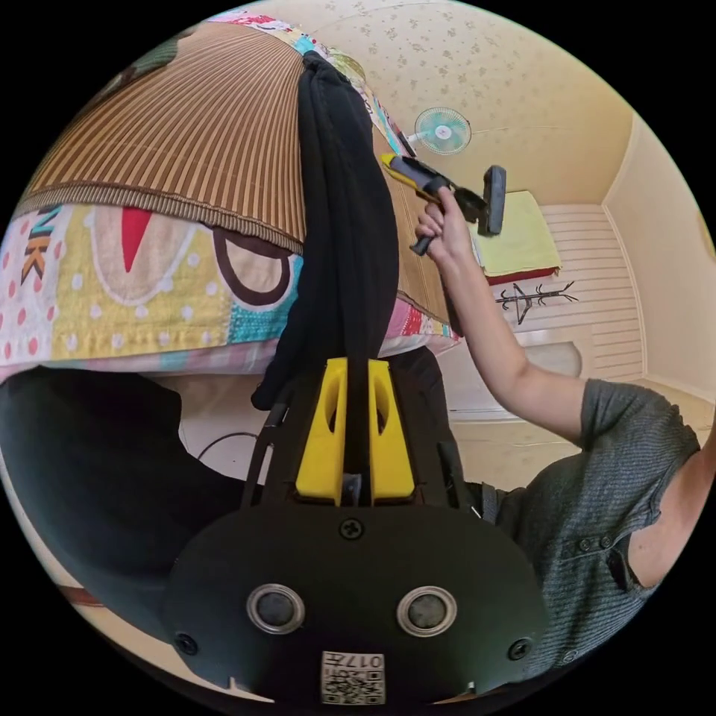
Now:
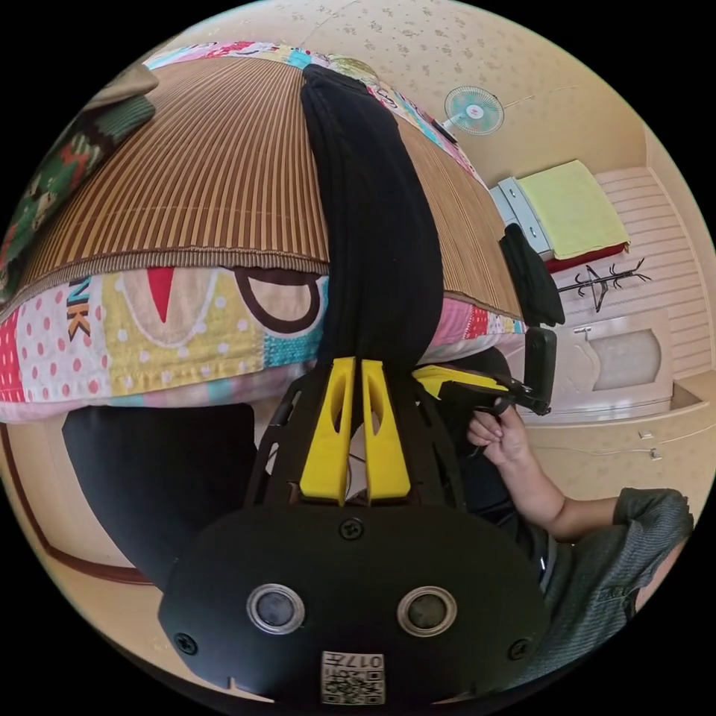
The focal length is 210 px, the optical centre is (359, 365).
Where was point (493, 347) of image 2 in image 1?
[424, 346]
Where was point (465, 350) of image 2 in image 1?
[401, 346]
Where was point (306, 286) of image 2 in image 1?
[278, 261]
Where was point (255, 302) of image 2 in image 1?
[229, 267]
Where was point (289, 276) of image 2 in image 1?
[264, 247]
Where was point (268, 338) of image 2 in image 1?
[236, 309]
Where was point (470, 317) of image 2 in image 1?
[408, 316]
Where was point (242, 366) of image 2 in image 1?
[205, 338]
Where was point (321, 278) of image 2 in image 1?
[292, 255]
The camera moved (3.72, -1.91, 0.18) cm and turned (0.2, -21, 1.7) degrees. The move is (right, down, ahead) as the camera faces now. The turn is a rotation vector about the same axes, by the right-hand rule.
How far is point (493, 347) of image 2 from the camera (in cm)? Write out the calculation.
Match in image 1: (424, 346)
Lens distortion: too large to triangulate
Depth ≈ 56.4 cm
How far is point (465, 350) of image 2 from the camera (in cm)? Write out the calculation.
Match in image 1: (401, 346)
Lens distortion: too large to triangulate
Depth ≈ 44.6 cm
